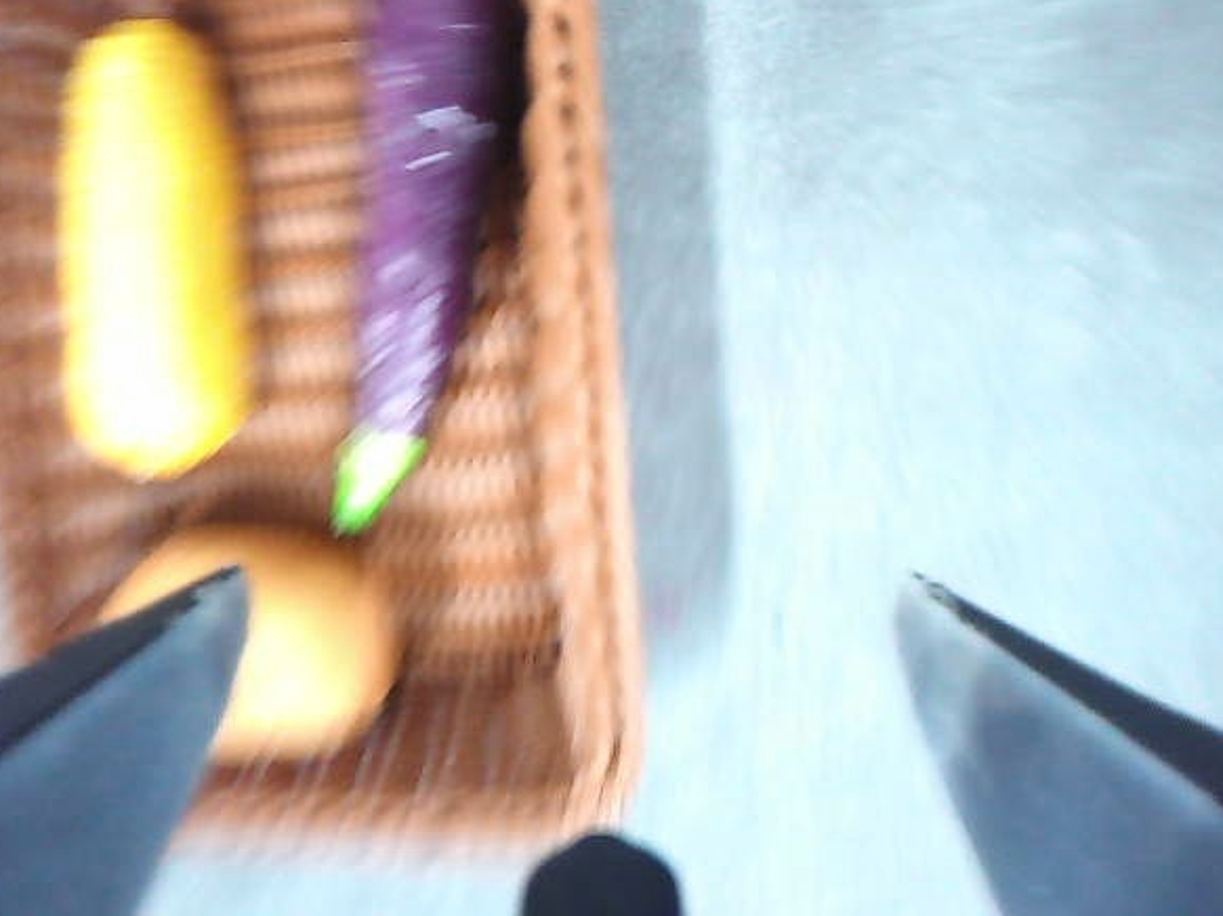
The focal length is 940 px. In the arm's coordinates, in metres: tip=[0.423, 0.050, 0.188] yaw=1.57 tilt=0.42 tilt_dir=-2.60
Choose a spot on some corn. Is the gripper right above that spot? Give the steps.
Corn: pixel (150, 246)
Where the gripper would land: (703, 484)
Offset right in the image: about -0.153 m
Offset up in the image: about 0.067 m
Image right, in the arm's axes = (cos(yaw), sin(yaw)) = (cos(1.57), sin(1.57)) = (0.001, 1.000)
Image up, in the arm's axes = (-sin(yaw), cos(yaw)) = (-1.000, 0.001)
Move = offset right * image right + offset up * image up = -0.153 * (0.001, 1.000) + 0.067 * (-1.000, 0.001) = (-0.067, -0.153) m
Target = tip + move = (0.423, 0.050) + (-0.067, -0.153) = (0.356, -0.103) m
Length of the move = sqrt((-0.067)^2 + (-0.153)^2) = 0.167 m
Lined up (within 0.02 m)? 0.167 >= 0.02, so no
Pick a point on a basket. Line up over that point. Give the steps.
Basket: pixel (585, 435)
Where the gripper would land: (703, 484)
Offset right in the image: about -0.026 m
Offset up in the image: about 0.016 m
Image right, in the arm's axes = (cos(yaw), sin(yaw)) = (cos(1.57), sin(1.57)) = (0.001, 1.000)
Image up, in the arm's axes = (-sin(yaw), cos(yaw)) = (-1.000, 0.001)
Move = offset right * image right + offset up * image up = -0.026 * (0.001, 1.000) + 0.016 * (-1.000, 0.001) = (-0.016, -0.026) m
Target = tip + move = (0.423, 0.050) + (-0.016, -0.026) = (0.407, 0.024) m
Length of the move = sqrt((-0.016)^2 + (-0.026)^2) = 0.031 m
Already lined up (within 0.02 m)? 0.031 >= 0.02, so no
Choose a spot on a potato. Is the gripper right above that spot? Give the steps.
Potato: pixel (282, 633)
Where the gripper would land: (703, 484)
Offset right in the image: about -0.112 m
Offset up in the image: about -0.041 m
Image right, in the arm's axes = (cos(yaw), sin(yaw)) = (cos(1.57), sin(1.57)) = (0.001, 1.000)
Image up, in the arm's axes = (-sin(yaw), cos(yaw)) = (-1.000, 0.001)
Move = offset right * image right + offset up * image up = -0.112 * (0.001, 1.000) + (-0.041) * (-1.000, 0.001) = (0.041, -0.112) m
Target = tip + move = (0.423, 0.050) + (0.041, -0.112) = (0.464, -0.062) m
Length of the move = sqrt(0.041^2 + (-0.112)^2) = 0.119 m
Lined up (within 0.02 m)? 0.119 >= 0.02, so no
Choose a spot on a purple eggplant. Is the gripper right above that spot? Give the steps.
Purple eggplant: pixel (429, 160)
Where the gripper would land: (703, 484)
Offset right in the image: about -0.071 m
Offset up in the image: about 0.091 m
Image right, in the arm's axes = (cos(yaw), sin(yaw)) = (cos(1.57), sin(1.57)) = (0.001, 1.000)
Image up, in the arm's axes = (-sin(yaw), cos(yaw)) = (-1.000, 0.001)
Move = offset right * image right + offset up * image up = -0.071 * (0.001, 1.000) + 0.091 * (-1.000, 0.001) = (-0.091, -0.071) m
Target = tip + move = (0.423, 0.050) + (-0.091, -0.071) = (0.332, -0.021) m
Length of the move = sqrt((-0.091)^2 + (-0.071)^2) = 0.115 m
Lined up (within 0.02 m)? 0.115 >= 0.02, so no
